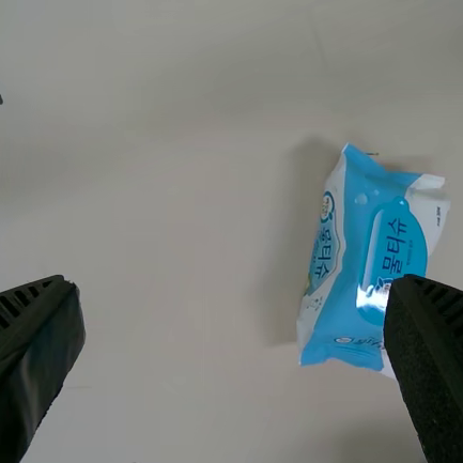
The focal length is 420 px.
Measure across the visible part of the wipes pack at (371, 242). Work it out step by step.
Actual size ≈ 13.8 cm
Edges: (334, 358), (395, 171)
Size in the image = √((395 - 334)² + (358 - 171)²) = 197 px
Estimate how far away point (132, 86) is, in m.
0.286
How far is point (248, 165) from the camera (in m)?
0.299
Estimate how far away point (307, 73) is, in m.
0.313
